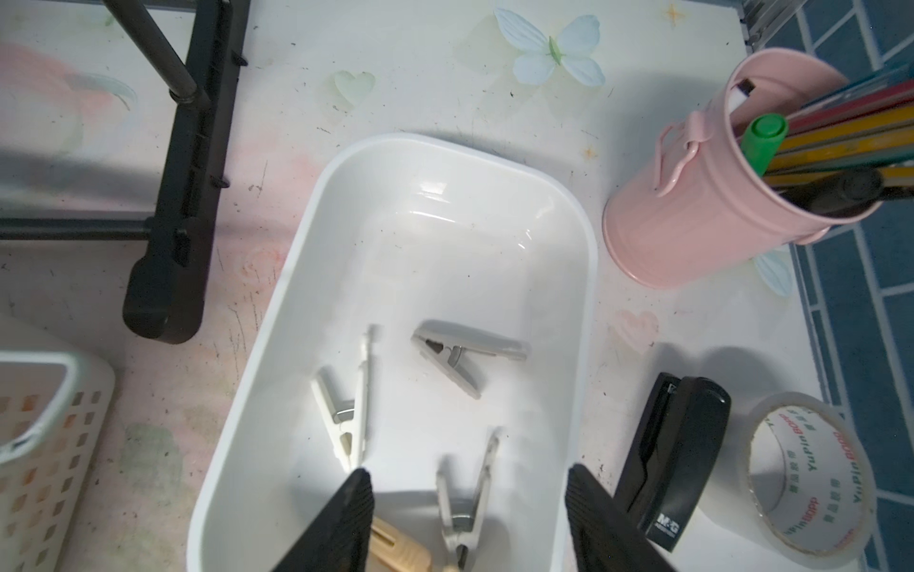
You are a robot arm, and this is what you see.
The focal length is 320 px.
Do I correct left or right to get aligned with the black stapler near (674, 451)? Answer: right
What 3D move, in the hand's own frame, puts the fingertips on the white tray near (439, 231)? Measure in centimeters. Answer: left: 1.9; up: 2.1; forward: 17.4
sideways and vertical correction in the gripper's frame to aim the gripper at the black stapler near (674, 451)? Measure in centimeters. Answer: right: 12.8; down: 7.8
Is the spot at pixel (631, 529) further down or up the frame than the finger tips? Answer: down
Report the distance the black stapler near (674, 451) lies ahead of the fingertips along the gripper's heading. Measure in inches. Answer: 2.9
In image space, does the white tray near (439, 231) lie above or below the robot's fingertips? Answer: above
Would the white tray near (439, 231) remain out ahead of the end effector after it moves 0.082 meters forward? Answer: yep
